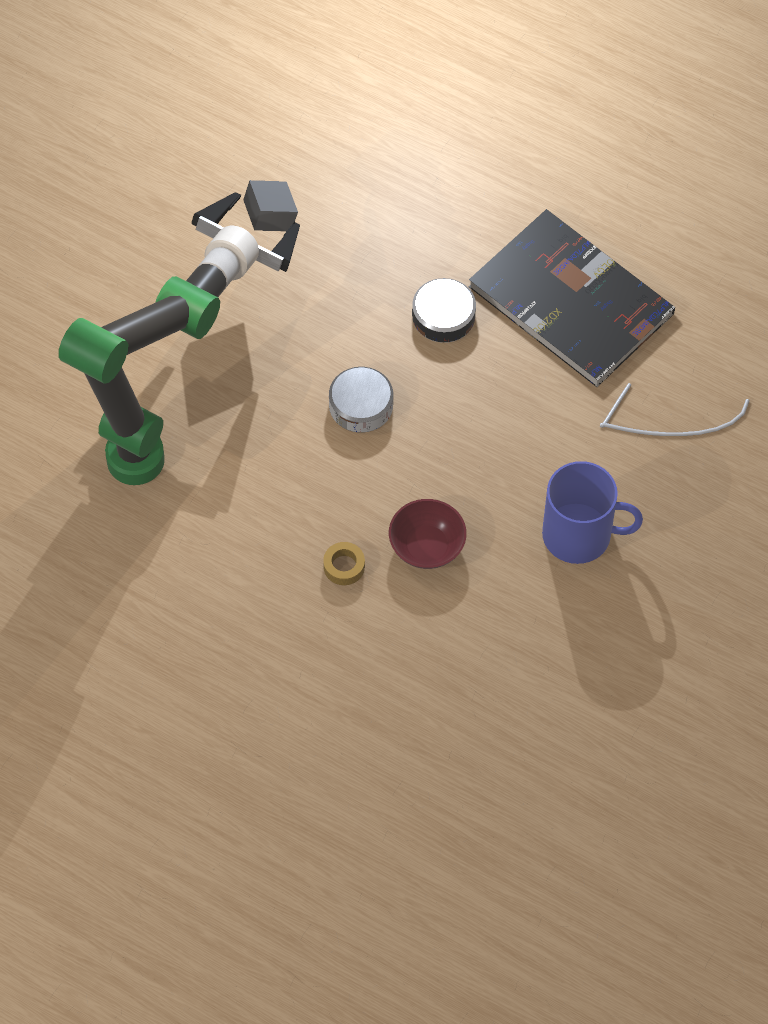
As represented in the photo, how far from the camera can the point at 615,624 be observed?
3.62 metres

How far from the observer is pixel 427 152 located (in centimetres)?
396.6

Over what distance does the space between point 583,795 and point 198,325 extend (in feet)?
2.46

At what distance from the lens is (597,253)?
386.5 centimetres

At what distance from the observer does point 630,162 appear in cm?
396.0

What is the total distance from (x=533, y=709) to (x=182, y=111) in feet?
3.38

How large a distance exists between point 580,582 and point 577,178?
0.63 m

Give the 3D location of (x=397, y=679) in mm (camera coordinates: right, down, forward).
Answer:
(17, 210, 3583)

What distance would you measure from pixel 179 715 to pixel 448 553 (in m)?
0.41

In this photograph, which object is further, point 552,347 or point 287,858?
point 552,347

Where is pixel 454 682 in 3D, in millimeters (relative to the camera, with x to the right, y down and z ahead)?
(89, 214, 3581)

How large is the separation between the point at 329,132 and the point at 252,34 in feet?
0.67

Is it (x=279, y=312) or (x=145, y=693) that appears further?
(x=279, y=312)

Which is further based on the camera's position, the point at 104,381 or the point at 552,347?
the point at 552,347

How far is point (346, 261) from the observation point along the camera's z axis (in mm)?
3879

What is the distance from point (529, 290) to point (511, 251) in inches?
2.62

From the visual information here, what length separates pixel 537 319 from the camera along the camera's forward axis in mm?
3815

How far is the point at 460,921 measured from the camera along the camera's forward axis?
3431 mm

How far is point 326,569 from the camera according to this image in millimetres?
3634

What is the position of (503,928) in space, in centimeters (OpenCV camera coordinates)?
(14.4, 50.1, 342.7)

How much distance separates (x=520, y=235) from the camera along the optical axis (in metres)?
3.88
